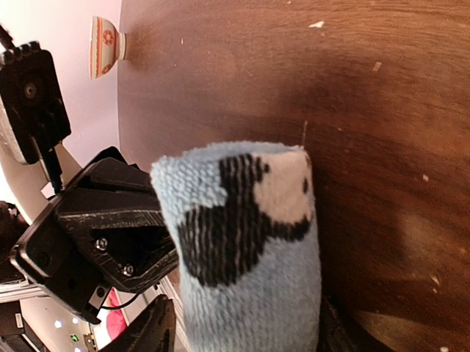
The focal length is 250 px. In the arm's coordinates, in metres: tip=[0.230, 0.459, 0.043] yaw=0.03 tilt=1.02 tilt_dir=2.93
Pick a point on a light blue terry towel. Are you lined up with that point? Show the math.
Light blue terry towel: at (237, 201)
Spot straight below the gripper: (292, 284)
Offset right in the picture ≈ 0.023 m (measured parallel to the ground, though from here the point appears left of the landing spot)
Offset up in the picture ≈ 0.055 m
Picture right, in the arm's axes = (cos(yaw), sin(yaw)) = (cos(0.03), sin(0.03)) = (1.000, 0.030)
Picture up, in the arm's axes = (-sin(yaw), cos(yaw)) = (-0.030, 1.000)
Move = offset right × picture right + offset up × picture up = 0.023 × (1.000, 0.030) + 0.055 × (-0.030, 1.000) = (0.021, 0.056) m
Goal = tip + move = (0.230, 0.459) + (0.021, 0.056) = (0.251, 0.515) m
Length of the move = √(0.021² + 0.056²) = 0.060 m
Lined up (within 0.02 m)? 0.060 ≥ 0.02, so no
